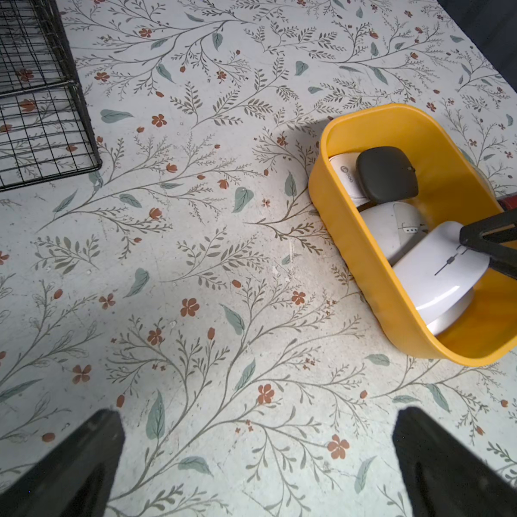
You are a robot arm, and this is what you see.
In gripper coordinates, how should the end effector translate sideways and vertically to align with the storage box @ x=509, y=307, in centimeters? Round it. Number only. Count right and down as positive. 25, 8
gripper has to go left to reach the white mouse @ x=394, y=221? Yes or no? No.
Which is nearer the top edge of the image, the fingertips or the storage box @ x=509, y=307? The storage box @ x=509, y=307.
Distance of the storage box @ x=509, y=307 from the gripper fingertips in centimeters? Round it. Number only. 32
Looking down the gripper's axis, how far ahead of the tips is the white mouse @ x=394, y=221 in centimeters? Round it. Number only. 21
